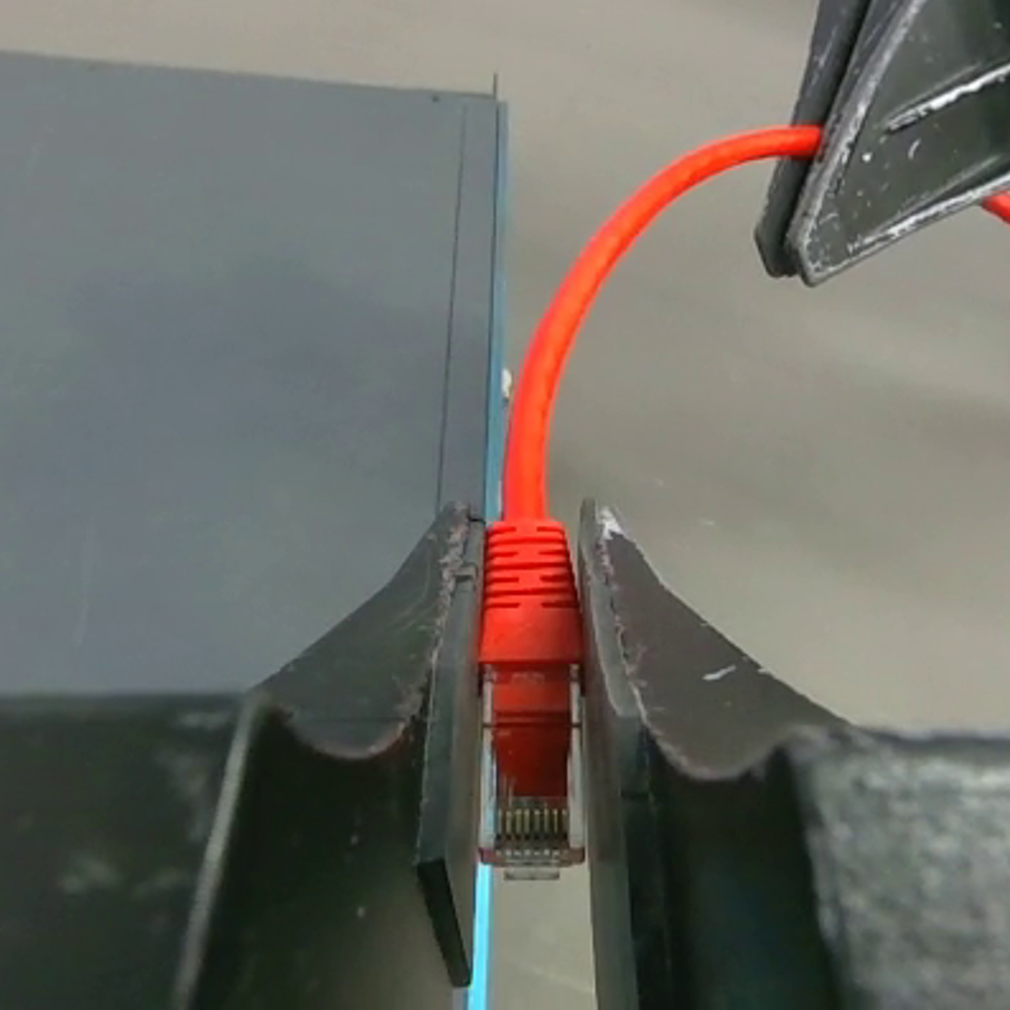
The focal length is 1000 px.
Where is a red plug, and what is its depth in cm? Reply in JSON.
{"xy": [532, 614], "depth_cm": 12.0}
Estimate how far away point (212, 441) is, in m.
0.341
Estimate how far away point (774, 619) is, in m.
0.372
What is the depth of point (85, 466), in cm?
32.9
